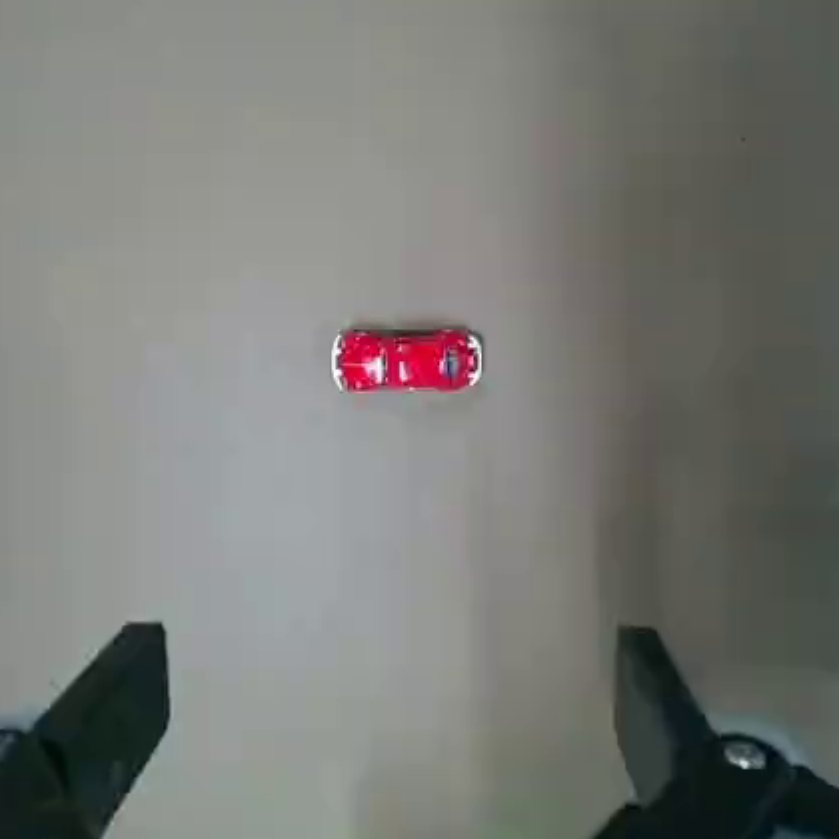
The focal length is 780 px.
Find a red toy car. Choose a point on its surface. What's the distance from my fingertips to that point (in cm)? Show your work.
Where the fingertips would meet: pixel (395, 640), depth ≈ 15.6 cm
Red toy car: pixel (440, 358), depth ≈ 60.1 cm
Ahead = object depth − fingertip depth = 60.1 − 15.6 = 44.5 cm
Right of the fingertips ≈ 1.1 cm
Down from the fingertips ≈ -7.4 cm
Total distance = √(ahead² + right² + down²) = √(44.5² + 1.1² + (-7.4)²) = 45.1 cm
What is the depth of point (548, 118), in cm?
59.7
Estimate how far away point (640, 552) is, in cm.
65.6
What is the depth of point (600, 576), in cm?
66.0
